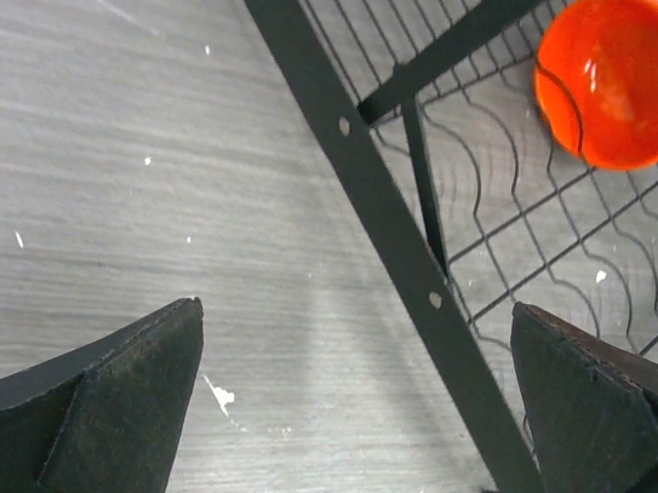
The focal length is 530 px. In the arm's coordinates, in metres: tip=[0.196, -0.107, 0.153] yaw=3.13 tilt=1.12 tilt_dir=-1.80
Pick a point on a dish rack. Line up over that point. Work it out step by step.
Dish rack: pixel (396, 239)
Where the gripper would land: (248, 335)
Gap right in the picture ≈ 0.065 m
Gap up in the picture ≈ 0.049 m
Picture right, in the arm's axes = (cos(yaw), sin(yaw)) = (cos(3.13), sin(3.13)) = (-1.000, 0.012)
Picture up, in the arm's axes = (-sin(yaw), cos(yaw)) = (-0.012, -1.000)
Move = gap right * picture right + gap up * picture up = 0.065 * (-1.000, 0.012) + 0.049 * (-0.012, -1.000) = (-0.066, -0.048) m
Target = tip + move = (0.196, -0.107) + (-0.066, -0.048) = (0.130, -0.155) m
Length of the move = sqrt((-0.066)^2 + (-0.048)^2) = 0.082 m
Lined up already (within 0.02 m)? 0.082 >= 0.02, so no
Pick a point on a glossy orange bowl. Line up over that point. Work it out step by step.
Glossy orange bowl: pixel (627, 74)
Where the gripper would land: (248, 335)
Gap right in the picture ≈ 0.230 m
Gap up in the picture ≈ 0.174 m
Picture right, in the arm's axes = (cos(yaw), sin(yaw)) = (cos(3.13), sin(3.13)) = (-1.000, 0.012)
Picture up, in the arm's axes = (-sin(yaw), cos(yaw)) = (-0.012, -1.000)
Move = gap right * picture right + gap up * picture up = 0.230 * (-1.000, 0.012) + 0.174 * (-0.012, -1.000) = (-0.232, -0.171) m
Target = tip + move = (0.196, -0.107) + (-0.232, -0.171) = (-0.036, -0.278) m
Length of the move = sqrt((-0.232)^2 + (-0.171)^2) = 0.288 m
Lined up already (within 0.02 m)? 0.288 >= 0.02, so no
